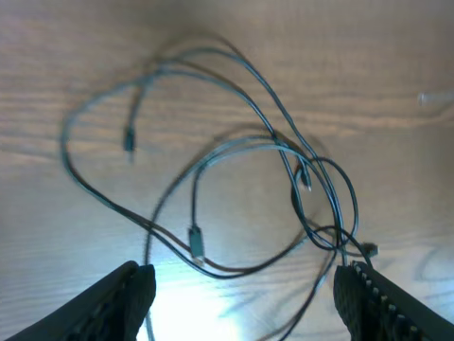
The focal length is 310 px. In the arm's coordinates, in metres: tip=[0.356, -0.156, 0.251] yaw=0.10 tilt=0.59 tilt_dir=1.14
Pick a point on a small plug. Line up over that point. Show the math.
Small plug: at (197, 244)
Spot straight below the gripper: (170, 210)
Offset right in the picture ≈ 0.030 m
Offset up in the picture ≈ -0.039 m
Picture right, in the arm's axes = (cos(yaw), sin(yaw)) = (cos(0.10), sin(0.10)) = (0.995, 0.100)
Picture up, in the arm's axes = (-sin(yaw), cos(yaw)) = (-0.100, 0.995)
Move = offset right × picture right + offset up × picture up = 0.030 × (0.995, 0.100) + (-0.039) × (-0.100, 0.995) = (0.034, -0.036) m
Target = tip + move = (0.356, -0.156) + (0.034, -0.036) = (0.390, -0.192) m
Length of the move = √(0.034² + (-0.036)²) = 0.050 m
Already lined up (within 0.02 m)? 0.050 ≥ 0.02, so no
